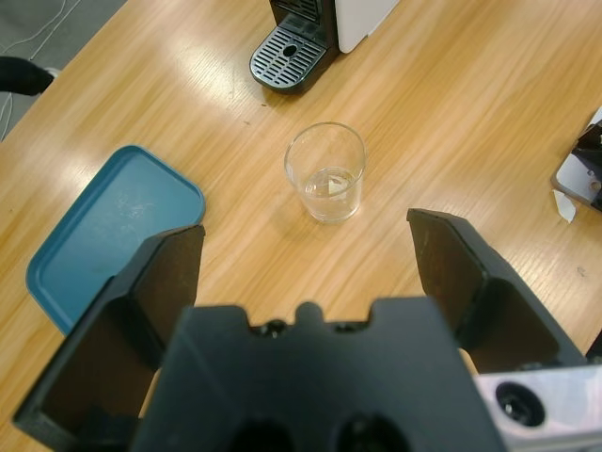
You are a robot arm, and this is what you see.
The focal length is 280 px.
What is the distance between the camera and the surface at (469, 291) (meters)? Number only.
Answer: 0.080
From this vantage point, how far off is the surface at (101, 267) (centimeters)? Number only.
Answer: 35.5
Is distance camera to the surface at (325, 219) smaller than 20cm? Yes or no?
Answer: no
